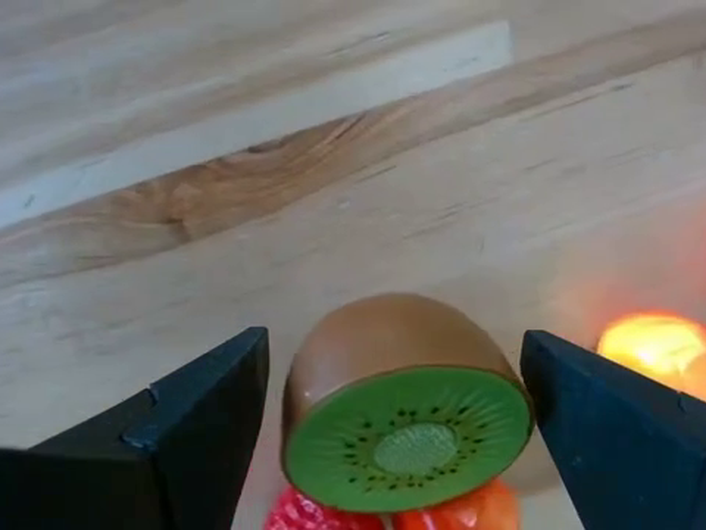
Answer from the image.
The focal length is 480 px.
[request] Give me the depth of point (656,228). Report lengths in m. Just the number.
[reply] 0.124
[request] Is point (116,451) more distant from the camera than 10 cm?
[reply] No
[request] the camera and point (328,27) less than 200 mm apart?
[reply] Yes
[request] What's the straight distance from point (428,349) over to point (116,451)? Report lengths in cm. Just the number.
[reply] 5.0
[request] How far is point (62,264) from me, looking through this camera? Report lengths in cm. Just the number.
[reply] 10.1
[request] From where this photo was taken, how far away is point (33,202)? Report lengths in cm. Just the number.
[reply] 9.6
